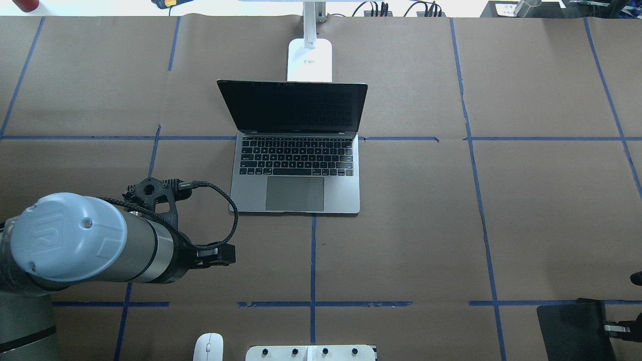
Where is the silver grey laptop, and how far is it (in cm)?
(297, 148), 87.7 cm
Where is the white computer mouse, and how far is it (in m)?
(208, 346), 0.705 m
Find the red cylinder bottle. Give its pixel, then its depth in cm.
(27, 6), 116.0 cm
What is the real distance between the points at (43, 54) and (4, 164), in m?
0.34
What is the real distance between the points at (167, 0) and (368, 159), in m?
0.90
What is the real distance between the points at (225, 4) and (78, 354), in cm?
108.3
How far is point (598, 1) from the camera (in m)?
1.17
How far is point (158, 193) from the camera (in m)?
0.47
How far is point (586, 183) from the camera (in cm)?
85.8
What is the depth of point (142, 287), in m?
0.76
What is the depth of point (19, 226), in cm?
29.7
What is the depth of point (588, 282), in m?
0.78
